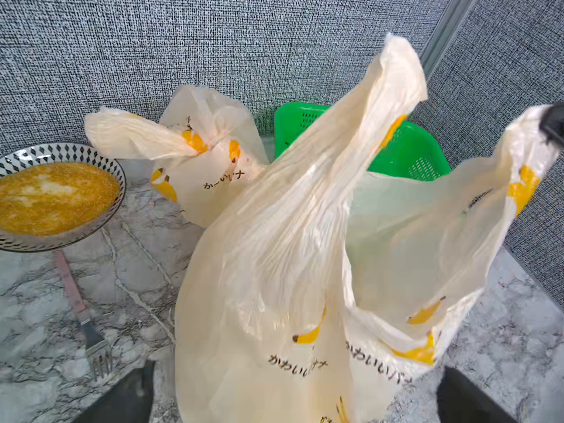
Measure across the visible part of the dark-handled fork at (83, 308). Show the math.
Real size ≈ 17.0 cm
Endpoints: (65, 256), (106, 374)
Size in pixels = √((106 − 65)² + (374 − 256)²) = 125 px
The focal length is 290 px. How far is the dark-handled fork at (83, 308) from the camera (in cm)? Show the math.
Distance from the camera = focal length × real size / size in pixels = 290 × 17.0 / 125 = 39.4 cm
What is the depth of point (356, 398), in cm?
20.5
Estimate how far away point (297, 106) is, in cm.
61.9
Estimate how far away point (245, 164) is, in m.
0.340
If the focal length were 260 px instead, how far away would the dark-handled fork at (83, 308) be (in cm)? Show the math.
Distance from the camera = focal length × real size / size in pixels = 260 × 17.0 / 125 = 35.4 cm
